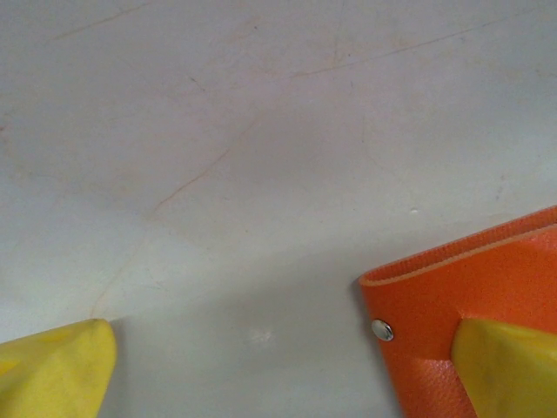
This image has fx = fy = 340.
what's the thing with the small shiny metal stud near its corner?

an orange leather-like pouch or holder

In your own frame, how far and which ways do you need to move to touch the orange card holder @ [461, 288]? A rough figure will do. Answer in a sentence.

Along the gripper's own axes, the orange card holder @ [461, 288] is offset from the fingertips by 4 centimeters to the right, 2 centimeters up and 0 centimeters forward.

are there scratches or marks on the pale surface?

yes, there are a few

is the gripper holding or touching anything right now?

its right finger seems to be over or touching the orange item, but it doesn't look gripped between both fingers.

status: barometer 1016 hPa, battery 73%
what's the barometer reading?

1016 hPa

